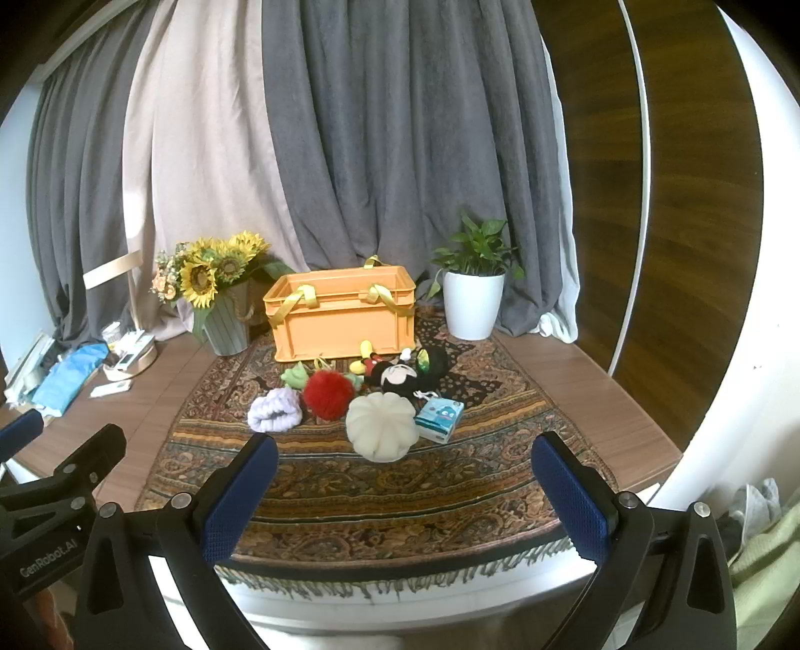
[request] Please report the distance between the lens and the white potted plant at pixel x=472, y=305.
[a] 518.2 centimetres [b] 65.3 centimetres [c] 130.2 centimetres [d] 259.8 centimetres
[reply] b
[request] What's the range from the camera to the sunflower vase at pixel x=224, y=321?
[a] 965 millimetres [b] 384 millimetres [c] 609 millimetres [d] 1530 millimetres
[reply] c
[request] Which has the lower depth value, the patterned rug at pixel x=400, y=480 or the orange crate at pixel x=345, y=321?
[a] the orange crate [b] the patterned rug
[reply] b
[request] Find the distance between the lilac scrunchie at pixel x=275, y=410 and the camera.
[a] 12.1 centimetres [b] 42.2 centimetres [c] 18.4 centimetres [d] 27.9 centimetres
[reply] b
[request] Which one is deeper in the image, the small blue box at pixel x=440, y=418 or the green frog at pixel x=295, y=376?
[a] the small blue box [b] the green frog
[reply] b
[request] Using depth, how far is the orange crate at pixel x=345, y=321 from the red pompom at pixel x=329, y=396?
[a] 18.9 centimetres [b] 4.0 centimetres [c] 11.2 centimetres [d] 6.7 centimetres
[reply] a
